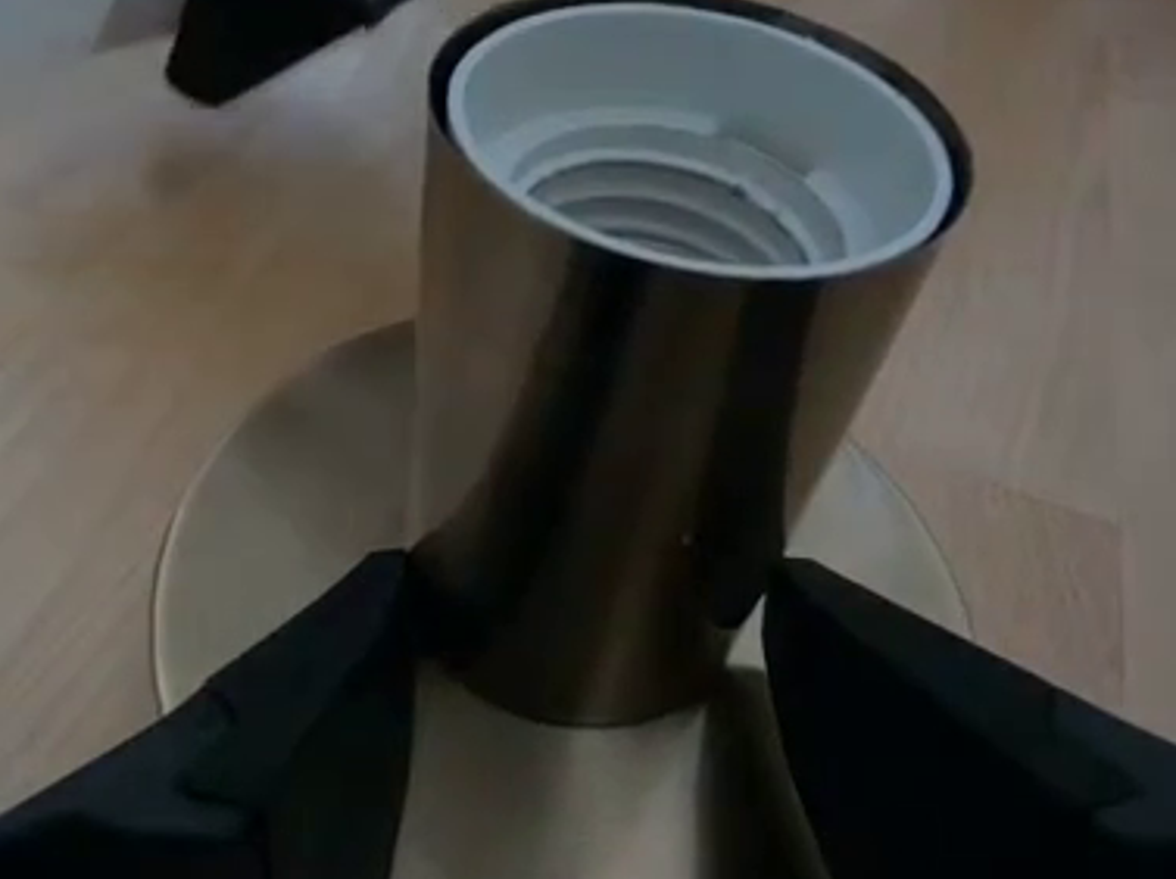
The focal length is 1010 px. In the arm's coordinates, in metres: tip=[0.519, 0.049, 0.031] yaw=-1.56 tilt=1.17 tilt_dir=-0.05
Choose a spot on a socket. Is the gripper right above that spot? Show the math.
Socket: at (678, 422)
Where the gripper would land: (568, 678)
Error right in the picture ~ 0.000 m
Error up in the picture ~ -0.008 m (measured in the arm's xy plane; from this camera angle, the point appears above the landing spot)
Picture right, in the arm's axes = (cos(yaw), sin(yaw)) = (cos(-1.56), sin(-1.56)) = (0.011, -1.000)
Picture up, in the arm's axes = (-sin(yaw), cos(yaw)) = (1.000, 0.011)
Move = error right * picture right + error up * picture up = 0.000 * (0.011, -1.000) + (-0.008) * (1.000, 0.011) = (-0.008, 0.000) m
Goal = tip + move = (0.519, 0.049) + (-0.008, 0.000) = (0.511, 0.049) m
Length of the move = sqrt((-0.008)**2 + 0.000**2) = 0.008 m
Lined up (within 0.02 m)? 0.008 < 0.02, so yes
